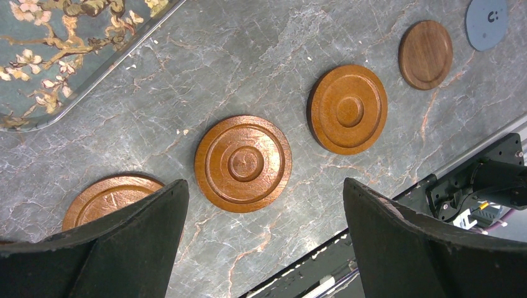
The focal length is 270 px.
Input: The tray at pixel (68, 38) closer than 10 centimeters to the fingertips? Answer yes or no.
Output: no
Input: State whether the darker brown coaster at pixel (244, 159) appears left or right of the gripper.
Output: left
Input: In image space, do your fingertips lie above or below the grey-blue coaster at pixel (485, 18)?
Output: below
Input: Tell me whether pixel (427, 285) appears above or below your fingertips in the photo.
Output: below
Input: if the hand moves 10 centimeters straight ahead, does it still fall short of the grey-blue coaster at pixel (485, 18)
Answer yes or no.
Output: yes
